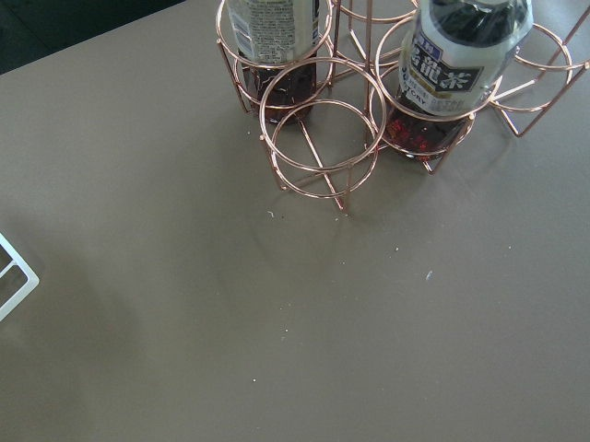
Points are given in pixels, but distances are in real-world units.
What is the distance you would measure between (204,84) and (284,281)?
218mm

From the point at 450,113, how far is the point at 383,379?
0.709ft

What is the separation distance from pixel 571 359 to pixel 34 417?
45.4cm

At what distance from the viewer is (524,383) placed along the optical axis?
1.131 ft

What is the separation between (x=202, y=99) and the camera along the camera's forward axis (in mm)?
433

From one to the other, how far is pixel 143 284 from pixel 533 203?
357 mm

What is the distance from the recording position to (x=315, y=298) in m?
0.375

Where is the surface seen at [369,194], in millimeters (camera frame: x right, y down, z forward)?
(68, -27, 395)

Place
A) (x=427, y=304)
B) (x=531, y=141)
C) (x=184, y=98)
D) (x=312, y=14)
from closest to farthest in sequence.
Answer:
(x=312, y=14) < (x=427, y=304) < (x=531, y=141) < (x=184, y=98)

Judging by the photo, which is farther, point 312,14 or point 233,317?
point 233,317

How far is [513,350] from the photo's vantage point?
35.1cm

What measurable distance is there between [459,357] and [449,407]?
0.132ft

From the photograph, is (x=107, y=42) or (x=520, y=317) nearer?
(x=520, y=317)

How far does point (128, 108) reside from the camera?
437 millimetres

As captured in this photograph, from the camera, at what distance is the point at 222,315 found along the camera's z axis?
37.8 centimetres

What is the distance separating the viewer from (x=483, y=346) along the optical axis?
0.354 m

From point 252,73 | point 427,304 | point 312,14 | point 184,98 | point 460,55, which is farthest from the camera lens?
point 184,98

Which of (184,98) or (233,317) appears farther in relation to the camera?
(184,98)

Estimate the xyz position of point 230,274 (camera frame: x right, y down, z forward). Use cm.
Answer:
(-5.8, 4.6, 38.6)

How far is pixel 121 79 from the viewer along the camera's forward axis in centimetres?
44.6

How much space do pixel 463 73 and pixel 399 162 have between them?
15.8 centimetres

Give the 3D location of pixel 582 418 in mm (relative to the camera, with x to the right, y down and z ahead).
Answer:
(226, 154, 335)

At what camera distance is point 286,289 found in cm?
37.9
